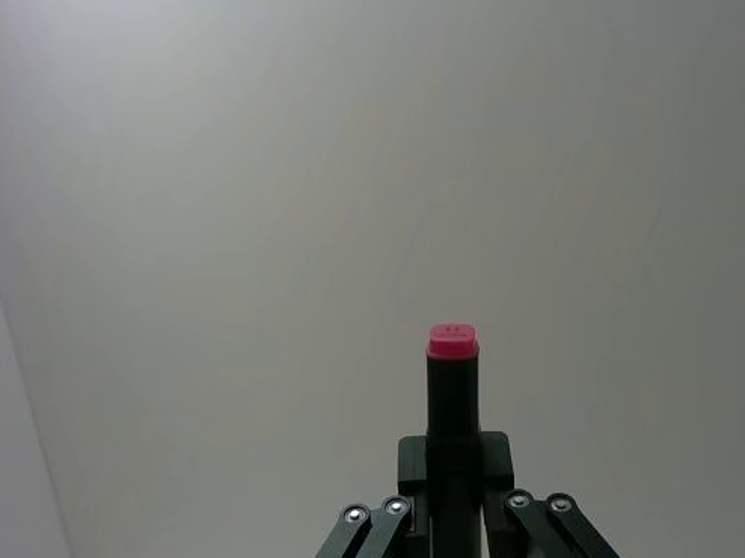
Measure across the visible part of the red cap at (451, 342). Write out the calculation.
Real span ~ 1.3 cm
Edges: (429, 342), (477, 342)
Span in the image = 477 - 429 = 48 px
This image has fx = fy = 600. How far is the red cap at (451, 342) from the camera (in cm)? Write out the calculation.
Depth = focal length * real span / span in the image = 600 * 1.3 / 48 = 16.2 cm
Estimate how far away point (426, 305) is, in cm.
43.5
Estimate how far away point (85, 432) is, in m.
0.696
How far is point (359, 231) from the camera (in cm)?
45.4
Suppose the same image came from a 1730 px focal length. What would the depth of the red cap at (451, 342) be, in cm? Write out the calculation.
Depth = focal length * real span / span in the image = 1730 * 1.3 / 48 = 46.9 cm
